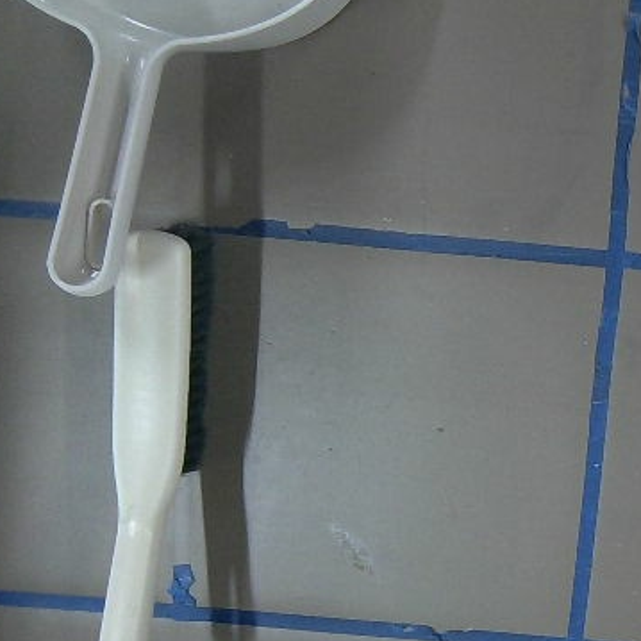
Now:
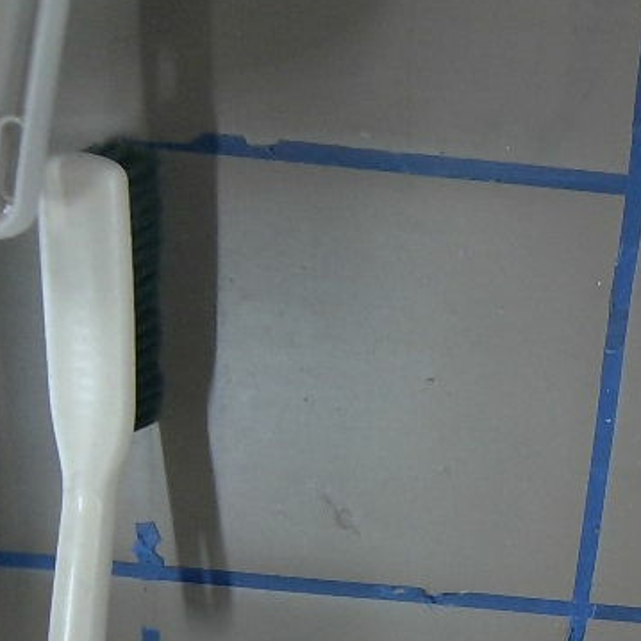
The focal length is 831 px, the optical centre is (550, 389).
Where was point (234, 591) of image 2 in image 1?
[258, 631]
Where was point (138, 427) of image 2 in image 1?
[184, 471]
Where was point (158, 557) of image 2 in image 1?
[191, 599]
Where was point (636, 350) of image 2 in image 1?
[619, 401]
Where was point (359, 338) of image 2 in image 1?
[378, 393]
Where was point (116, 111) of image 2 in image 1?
[179, 202]
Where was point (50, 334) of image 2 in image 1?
[118, 383]
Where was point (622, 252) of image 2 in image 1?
[604, 316]
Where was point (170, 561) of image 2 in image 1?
[202, 602]
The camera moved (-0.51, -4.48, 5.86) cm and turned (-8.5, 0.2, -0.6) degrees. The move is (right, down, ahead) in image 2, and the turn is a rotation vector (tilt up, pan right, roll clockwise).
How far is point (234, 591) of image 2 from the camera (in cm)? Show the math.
Match in image 1: (258, 631)
Lens distortion: small
Without the rotation = (258, 631) rotated by (8.5, -0.2, 0.6) degrees = (262, 499)
Shift in y = 499 - 591 = -92 px
Pixels from centre = 499 - 389 = 110 px
Depth = (focal length × move down - pixels from centre × move ahead) / shift = (831 × (-4.48) - 110 × 5.86) / (-92) = (-3722.88 - 644.6) / (-92) = -4367.48 / (-92) = 47.5 cm
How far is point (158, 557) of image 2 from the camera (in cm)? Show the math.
Match in image 1: (191, 599)
Lens distortion: small
Without the rotation = (191, 599) rotated by (8.5, -0.2, 0.6) degrees = (195, 468)
Shift in y = 468 - 557 = -89 px
Pixels from centre = 468 - 389 = 79 px
Depth = (focal length × move down - pixels from centre × move ahead) / shift = (831 × (-4.48) - 79 × 5.86) / (-89) = (-3722.88 - 462.94) / (-89) = -4185.82 / (-89) = 47.0 cm
